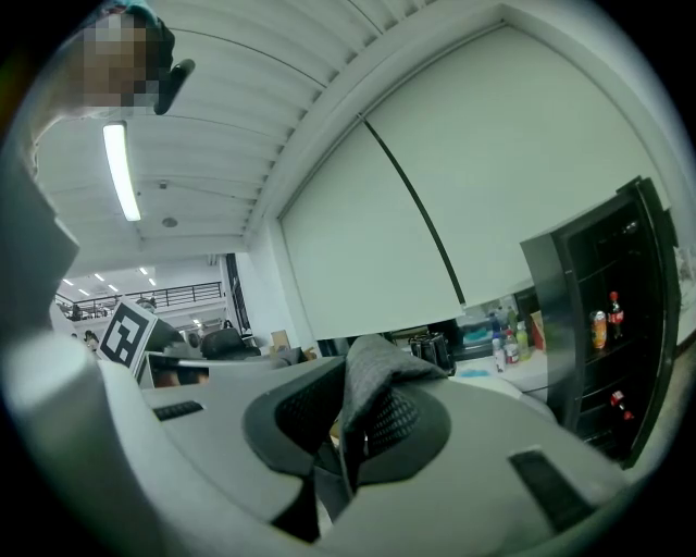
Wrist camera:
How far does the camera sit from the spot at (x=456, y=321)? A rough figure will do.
approximately 123 cm
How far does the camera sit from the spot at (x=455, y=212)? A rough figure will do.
approximately 84 cm
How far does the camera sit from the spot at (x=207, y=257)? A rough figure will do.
approximately 588 cm
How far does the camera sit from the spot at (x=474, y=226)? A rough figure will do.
approximately 78 cm
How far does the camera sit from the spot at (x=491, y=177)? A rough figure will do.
approximately 66 cm
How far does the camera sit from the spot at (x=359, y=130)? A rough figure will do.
approximately 118 cm
